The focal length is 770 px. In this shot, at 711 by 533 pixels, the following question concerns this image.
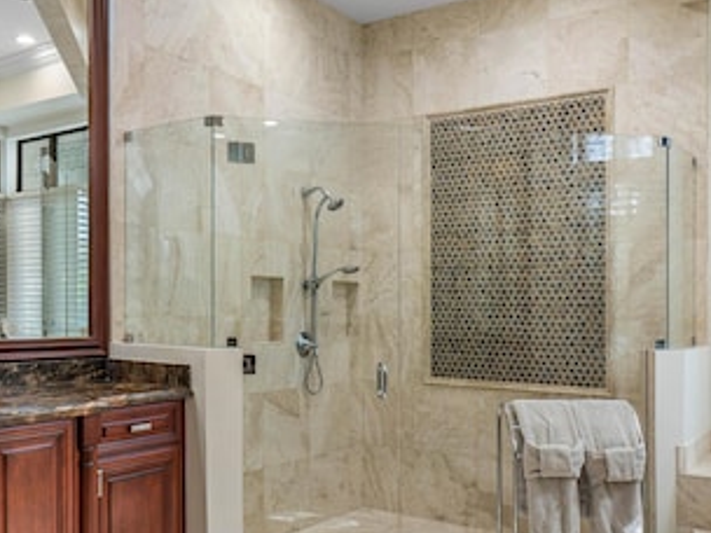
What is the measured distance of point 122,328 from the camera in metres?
3.31

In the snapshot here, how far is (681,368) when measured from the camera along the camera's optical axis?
3535 millimetres

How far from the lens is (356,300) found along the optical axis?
12.2 ft

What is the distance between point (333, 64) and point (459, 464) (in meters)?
2.39

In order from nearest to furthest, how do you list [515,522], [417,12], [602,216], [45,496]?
[45,496], [515,522], [602,216], [417,12]

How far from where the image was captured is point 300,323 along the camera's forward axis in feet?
11.7

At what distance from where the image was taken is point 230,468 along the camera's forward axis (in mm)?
3079

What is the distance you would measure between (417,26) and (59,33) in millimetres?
2243

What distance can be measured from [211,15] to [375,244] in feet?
4.43

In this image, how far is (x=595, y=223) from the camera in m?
3.82

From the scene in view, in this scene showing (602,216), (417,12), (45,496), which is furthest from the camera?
(417,12)

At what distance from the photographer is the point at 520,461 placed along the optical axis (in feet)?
10.3

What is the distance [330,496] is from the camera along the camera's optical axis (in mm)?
3628

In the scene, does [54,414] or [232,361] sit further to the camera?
[232,361]

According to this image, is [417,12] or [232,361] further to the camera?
[417,12]

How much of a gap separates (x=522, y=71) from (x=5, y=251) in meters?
2.82

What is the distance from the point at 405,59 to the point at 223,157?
177cm

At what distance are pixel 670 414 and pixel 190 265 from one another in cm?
221

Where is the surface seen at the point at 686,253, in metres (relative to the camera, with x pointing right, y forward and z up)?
(1.61, 3.87, 0.05)

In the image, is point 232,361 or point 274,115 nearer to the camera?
point 232,361

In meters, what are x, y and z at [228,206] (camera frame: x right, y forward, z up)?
(-0.56, 3.38, 0.25)

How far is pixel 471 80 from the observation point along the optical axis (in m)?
4.48

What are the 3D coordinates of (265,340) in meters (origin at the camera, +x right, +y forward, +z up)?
(-0.41, 3.41, -0.33)
